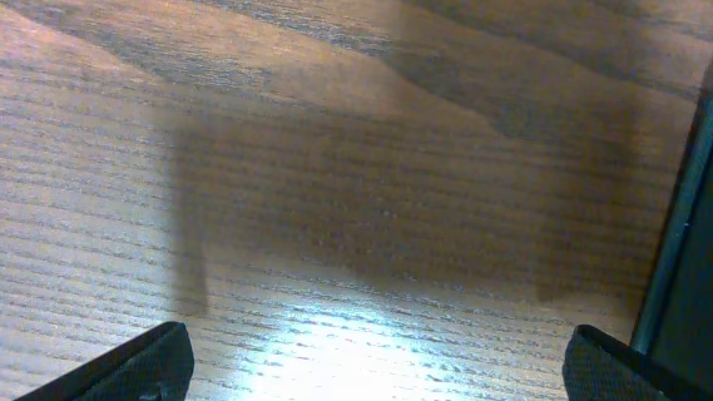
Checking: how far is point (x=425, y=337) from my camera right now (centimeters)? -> About 10.9 centimeters from the camera.
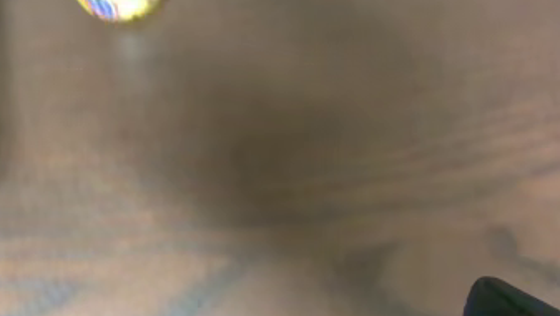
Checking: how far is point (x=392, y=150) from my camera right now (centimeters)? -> About 29.3 centimeters from the camera.
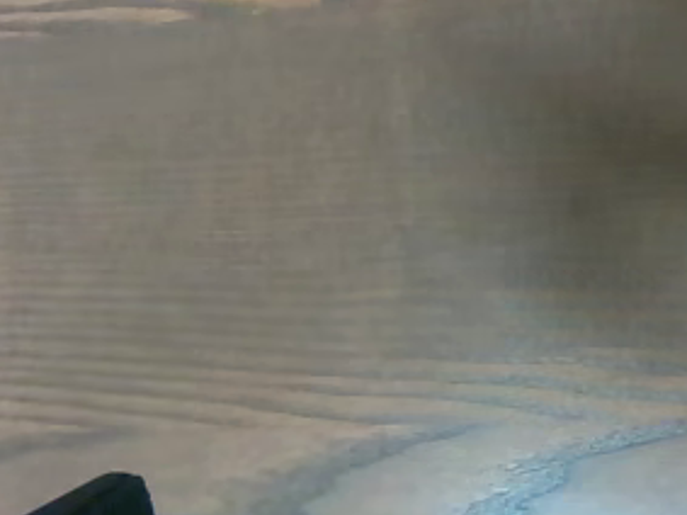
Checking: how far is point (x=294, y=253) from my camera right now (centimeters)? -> About 33.3 centimeters from the camera.
